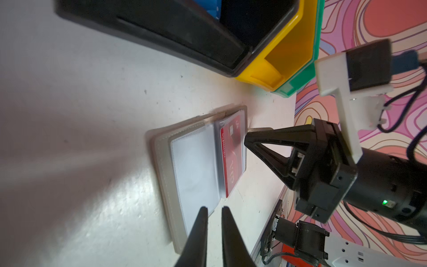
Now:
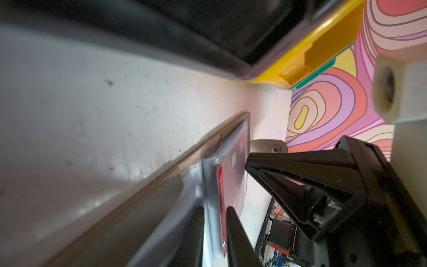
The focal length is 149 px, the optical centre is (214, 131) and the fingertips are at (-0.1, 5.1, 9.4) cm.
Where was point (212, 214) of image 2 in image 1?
[220, 157]
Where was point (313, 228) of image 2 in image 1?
[292, 178]
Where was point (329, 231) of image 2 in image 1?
[301, 177]
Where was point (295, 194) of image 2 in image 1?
[282, 162]
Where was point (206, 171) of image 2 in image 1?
[215, 128]
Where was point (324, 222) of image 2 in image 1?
[297, 171]
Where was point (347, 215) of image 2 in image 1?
[308, 160]
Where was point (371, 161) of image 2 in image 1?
[326, 129]
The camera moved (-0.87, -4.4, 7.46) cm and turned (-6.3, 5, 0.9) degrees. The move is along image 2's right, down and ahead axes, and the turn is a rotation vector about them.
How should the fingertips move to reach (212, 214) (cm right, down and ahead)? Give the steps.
In image 1: (220, 157)
Lens distortion: small
Without the rotation = (220, 157) rotated by (6.3, -5, -0.9) degrees = (207, 140)
Disparity in y = 140 - 214 = -74 px
Pixels from centre = 140 - 131 = 9 px
Depth = (focal length * move down - pixels from centre * move ahead) / disparity = (149 * (-4.4) - 9 * 7.46) / (-74) = (-655.6 - 67.14) / (-74) = -722.74 / (-74) = 9.8 cm
Right of the camera ≈ -0.1 cm
Down from the camera ≈ 5.1 cm
From the fingertips = (right, down, depth) - fingertips = (-0.1, 5.1, 9.8) - (-0.1, 5.1, 9.4) = (0.0, 0.0, 0.4) cm
Between the fingers? yes
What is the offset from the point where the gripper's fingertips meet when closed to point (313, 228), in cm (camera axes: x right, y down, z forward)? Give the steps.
In image 1: (292, 178)
Lens distortion: small
Without the rotation = (292, 178) rotated by (6.3, -5, -0.9) degrees = (275, 158)
Disparity in y = 158 - 228 = -70 px
Pixels from centre = 158 - 131 = 27 px
Depth = (focal length * move down - pixels from centre * move ahead) / disparity = (149 * (-4.4) - 27 * 7.46) / (-70) = (-655.6 - 201.42) / (-70) = -857.02 / (-70) = 12.2 cm
Right of the camera ≈ 8.1 cm
Down from the camera ≈ 7.5 cm
From the fingertips = (right, down, depth) - fingertips = (8.1, 7.5, 12.2) - (-0.1, 5.1, 9.4) = (8.2, 2.4, 2.8) cm
Between the fingers? no
